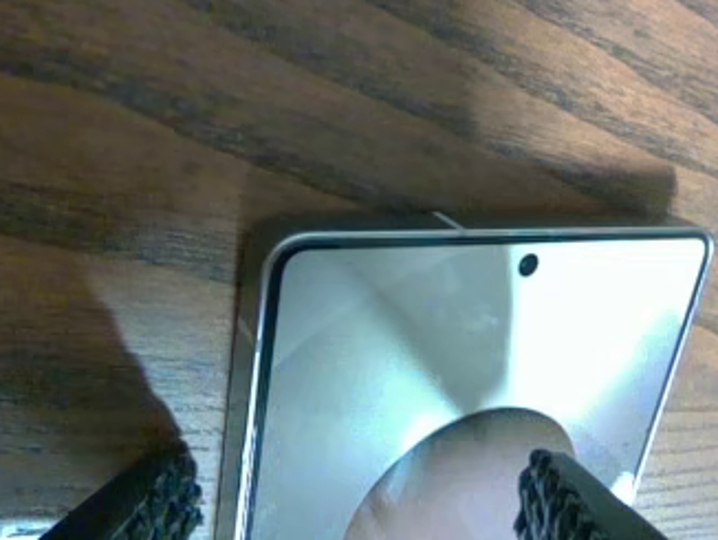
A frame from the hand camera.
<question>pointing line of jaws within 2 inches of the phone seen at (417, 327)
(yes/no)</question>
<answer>Yes</answer>
